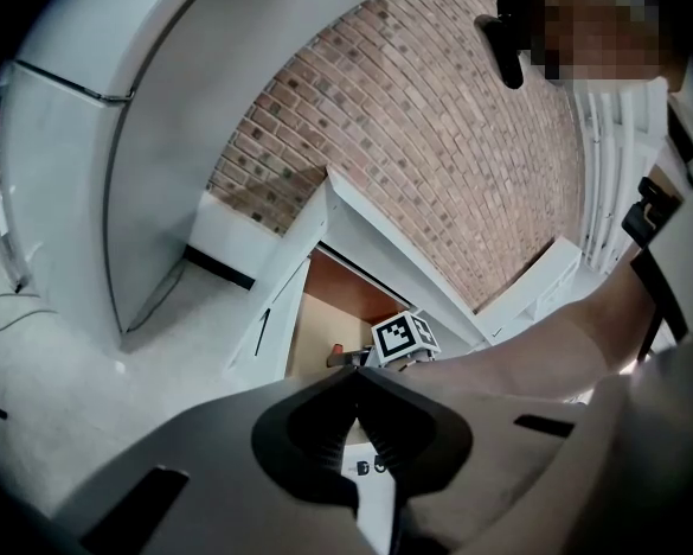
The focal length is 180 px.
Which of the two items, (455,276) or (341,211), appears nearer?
(341,211)

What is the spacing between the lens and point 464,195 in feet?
2.707

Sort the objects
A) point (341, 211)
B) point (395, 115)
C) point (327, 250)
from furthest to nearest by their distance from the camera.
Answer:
point (395, 115)
point (327, 250)
point (341, 211)

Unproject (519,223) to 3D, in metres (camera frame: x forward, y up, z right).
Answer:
(0.984, 0.412, 1.283)

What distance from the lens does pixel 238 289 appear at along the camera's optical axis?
0.876 metres

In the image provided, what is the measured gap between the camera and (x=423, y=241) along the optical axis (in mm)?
977

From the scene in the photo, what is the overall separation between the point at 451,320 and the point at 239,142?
99.3 cm

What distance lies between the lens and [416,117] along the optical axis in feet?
1.922

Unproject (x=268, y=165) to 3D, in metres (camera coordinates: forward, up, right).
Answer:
(0.641, 0.458, -0.323)

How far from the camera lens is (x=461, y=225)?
945mm

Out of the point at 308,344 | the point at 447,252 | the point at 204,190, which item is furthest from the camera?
the point at 447,252

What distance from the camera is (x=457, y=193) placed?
0.819m

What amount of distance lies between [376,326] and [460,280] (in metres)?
1.271

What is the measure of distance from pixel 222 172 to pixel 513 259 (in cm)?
207.1

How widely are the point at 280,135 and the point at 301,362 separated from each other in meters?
0.780

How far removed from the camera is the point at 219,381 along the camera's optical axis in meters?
0.549

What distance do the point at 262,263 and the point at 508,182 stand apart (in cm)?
150.4

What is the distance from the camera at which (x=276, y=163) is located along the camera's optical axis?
642 mm

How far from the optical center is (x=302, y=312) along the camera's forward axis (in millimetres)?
381

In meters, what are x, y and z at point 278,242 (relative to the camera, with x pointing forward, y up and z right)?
(0.824, 0.166, -0.321)

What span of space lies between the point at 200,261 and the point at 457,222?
1.419m

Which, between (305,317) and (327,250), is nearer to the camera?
(327,250)
